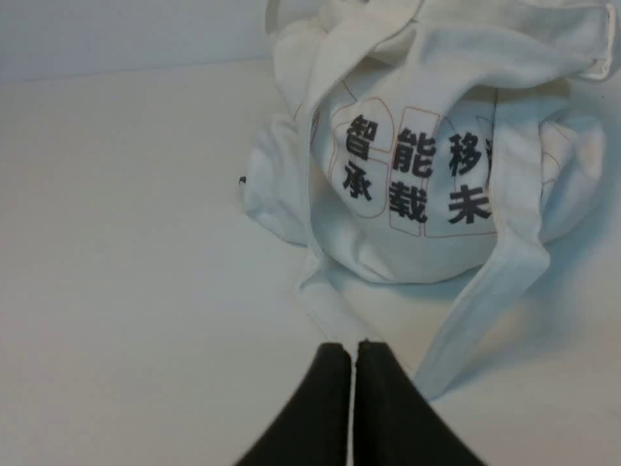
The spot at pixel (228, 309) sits 0.325 m from the camera.
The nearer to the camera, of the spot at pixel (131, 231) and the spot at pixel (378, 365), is the spot at pixel (378, 365).
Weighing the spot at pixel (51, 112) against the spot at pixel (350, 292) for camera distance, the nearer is the spot at pixel (350, 292).
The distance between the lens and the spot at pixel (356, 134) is 0.258 m.
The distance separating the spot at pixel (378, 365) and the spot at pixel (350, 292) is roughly 0.220 m.
